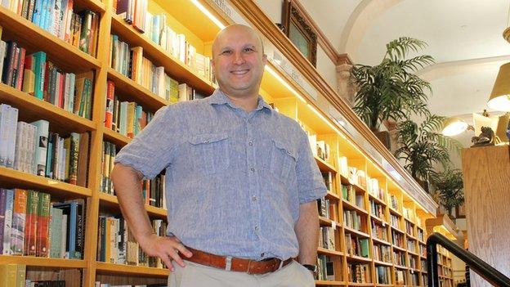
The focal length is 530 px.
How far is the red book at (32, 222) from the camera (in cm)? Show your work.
Edge pixels: (33, 190), (29, 255)
Physical size ≈ 25.5 cm
Apparent size = √((33 - 29)² + (255 - 190)²) = 65 px
Distance = focal length × physical size / apparent size = 530 × 25.5 / 65 = 207.9 cm
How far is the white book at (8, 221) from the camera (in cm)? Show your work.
Edge pixels: (9, 189), (6, 254)
Physical size ≈ 24.7 cm
Apparent size = √((9 - 6)² + (254 - 189)²) = 65 px
Distance = focal length × physical size / apparent size = 530 × 24.7 / 65 = 201.4 cm
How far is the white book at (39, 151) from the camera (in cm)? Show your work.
Edge pixels: (38, 120), (45, 175)
Physical size ≈ 23.4 cm
Apparent size = √((45 - 38)² + (175 - 120)²) = 55 px
Distance = focal length × physical size / apparent size = 530 × 23.4 / 55 = 225.5 cm
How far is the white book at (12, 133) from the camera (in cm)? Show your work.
Edge pixels: (13, 107), (10, 167)
Physical size ≈ 23.0 cm
Apparent size = √((13 - 10)² + (167 - 107)²) = 60 px
Distance = focal length × physical size / apparent size = 530 × 23.0 / 60 = 203.2 cm
